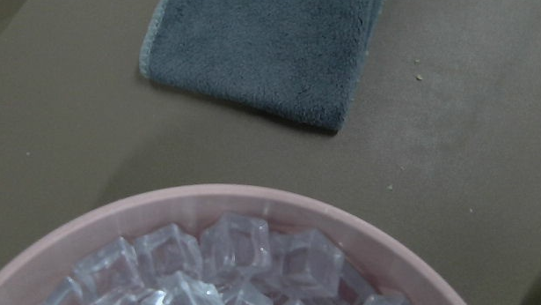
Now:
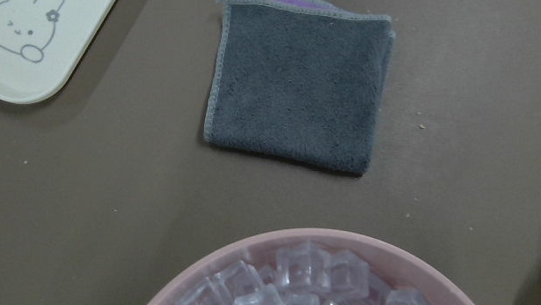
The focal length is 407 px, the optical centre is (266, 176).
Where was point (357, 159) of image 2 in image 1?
[329, 109]
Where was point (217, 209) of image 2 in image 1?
[150, 161]
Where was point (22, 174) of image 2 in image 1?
out of view
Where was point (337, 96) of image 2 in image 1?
[312, 30]
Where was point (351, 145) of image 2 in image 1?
[323, 91]
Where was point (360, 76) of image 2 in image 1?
[343, 6]
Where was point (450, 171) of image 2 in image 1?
[451, 136]
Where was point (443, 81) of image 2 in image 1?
[452, 23]
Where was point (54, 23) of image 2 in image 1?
out of view
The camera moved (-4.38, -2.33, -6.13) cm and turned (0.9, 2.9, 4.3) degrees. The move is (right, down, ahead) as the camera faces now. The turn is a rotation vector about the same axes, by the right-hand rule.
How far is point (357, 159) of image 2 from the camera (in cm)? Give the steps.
Same point in image 1: (329, 109)
Lens distortion: small
With the camera's turn undone = (329, 109) rotated by (-0.9, -2.9, -4.3) degrees = (303, 112)
Disparity in x = 303 - 357 = -54 px
Pixels from centre = 303 - 266 = 37 px
Depth = (focal length · move right - pixels from centre · move ahead) / disparity = (407 · (-4.38) - 37 · (-6.13)) / (-54) = (-1782.66 - (-226.81)) / (-54) = -1555.85 / (-54) = 28.8 cm
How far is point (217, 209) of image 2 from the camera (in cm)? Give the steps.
Same point in image 1: (150, 161)
Lens distortion: small
With the camera's turn undone = (150, 161) rotated by (-0.9, -2.9, -4.3) degrees = (127, 177)
Disparity in x = 127 - 217 = -90 px
Pixels from centre = 127 - 266 = -139 px
Depth = (focal length · move right - pixels from centre · move ahead) / disparity = (407 · (-4.38) - (-139) · (-6.13)) / (-90) = (-1782.66 - 852.07) / (-90) = -2634.73 / (-90) = 29.3 cm
